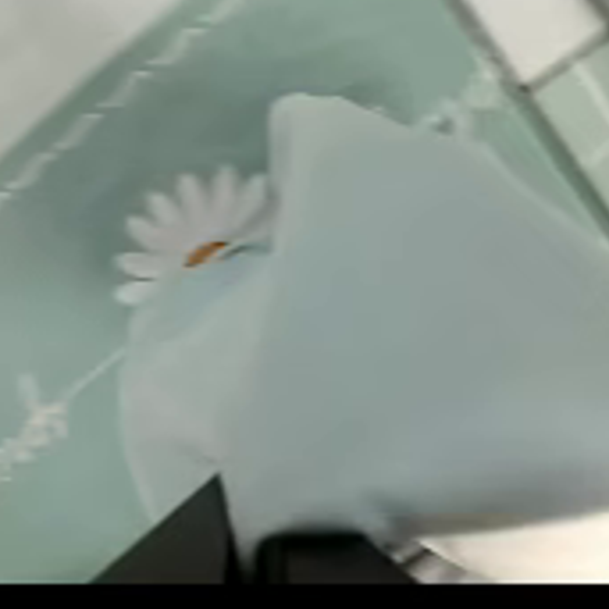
How far off is the spot at pixel x=62, y=37 from whoever took this picture? Report lengths in centimeters.
45.6
how far away is the spot at pixel x=69, y=322 from the camera in this shot
Report lengths in centimeters.
47.8
What's the distance to the spot at pixel x=219, y=23 from the camera position? Report lengths in centimeters.
45.0
I'm wondering how far the spot at pixel x=219, y=23 is from the spot at pixel x=62, y=37. Report lengths in centimeters.
8.9
What depth does the camera see the spot at pixel x=286, y=69 at? Report lengths in centimeters.
45.3
